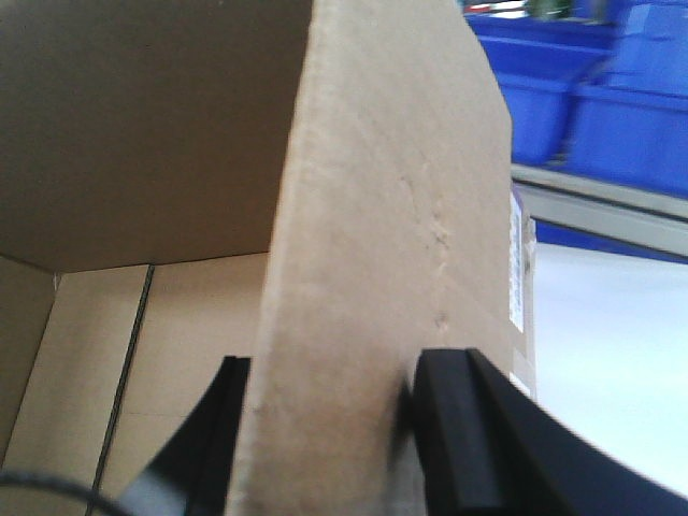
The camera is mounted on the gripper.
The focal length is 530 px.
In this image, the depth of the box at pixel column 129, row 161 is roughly 0.29 m.
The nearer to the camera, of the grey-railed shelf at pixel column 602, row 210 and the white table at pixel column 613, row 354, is the white table.
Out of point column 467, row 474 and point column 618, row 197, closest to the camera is point column 467, row 474.
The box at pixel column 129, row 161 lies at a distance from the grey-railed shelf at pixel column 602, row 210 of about 0.78 m.
